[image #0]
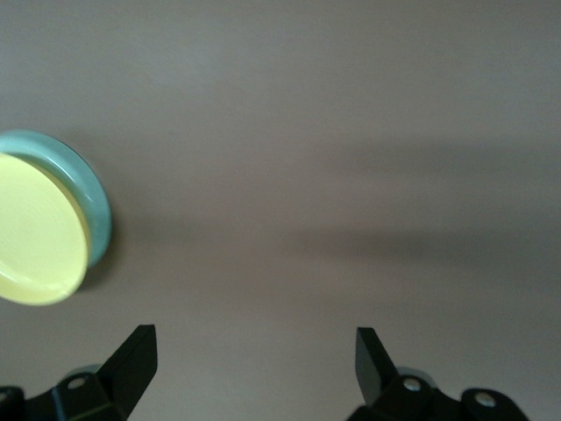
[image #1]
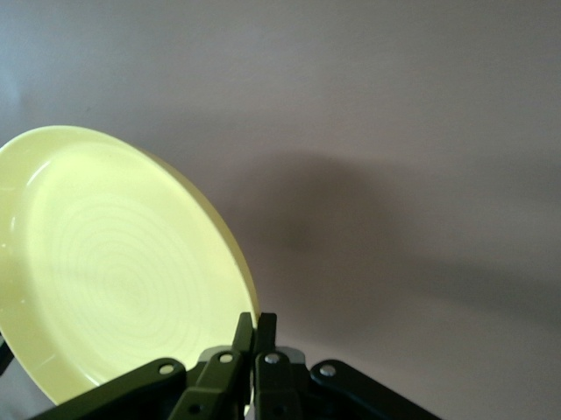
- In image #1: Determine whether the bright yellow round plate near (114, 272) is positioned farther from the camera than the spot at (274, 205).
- No
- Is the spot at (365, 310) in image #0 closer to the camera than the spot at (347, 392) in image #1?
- No
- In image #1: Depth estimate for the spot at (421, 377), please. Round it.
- Approx. 31 centimeters
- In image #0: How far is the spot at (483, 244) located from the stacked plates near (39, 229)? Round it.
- Approx. 49 centimeters
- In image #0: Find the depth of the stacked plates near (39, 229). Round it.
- Approx. 38 centimeters
